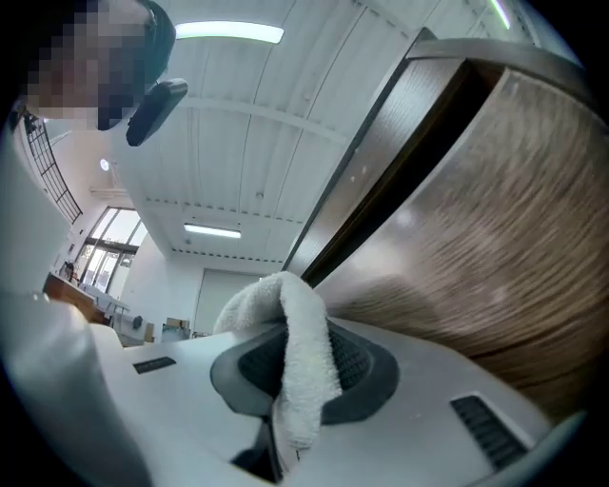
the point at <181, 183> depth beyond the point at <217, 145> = 1.1 ft.
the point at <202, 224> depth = 9.7 ft.
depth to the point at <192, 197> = 7.9 ft.
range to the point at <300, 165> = 7.6 ft.
